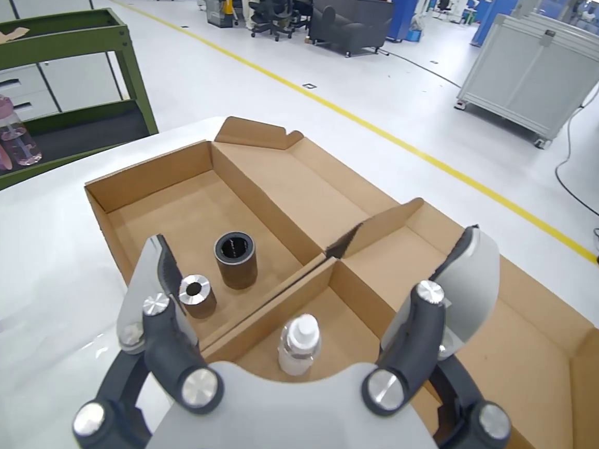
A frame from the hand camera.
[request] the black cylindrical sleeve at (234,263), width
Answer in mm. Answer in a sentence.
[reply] From the image, the width of the black cylindrical sleeve at (234,263) is estimated at 47 mm.
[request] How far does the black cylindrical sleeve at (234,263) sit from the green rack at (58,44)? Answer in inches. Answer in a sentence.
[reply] Taking depth into account, the green rack at (58,44) and the black cylindrical sleeve at (234,263) are 27.6 in apart.
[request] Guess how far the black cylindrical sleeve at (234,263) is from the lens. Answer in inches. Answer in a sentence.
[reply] In this image, the depth of the black cylindrical sleeve at (234,263) is roughly 12.0 in.
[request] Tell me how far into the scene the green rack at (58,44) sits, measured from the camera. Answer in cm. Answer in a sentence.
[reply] Measured from the camera, the green rack at (58,44) is 52.2 cm away.
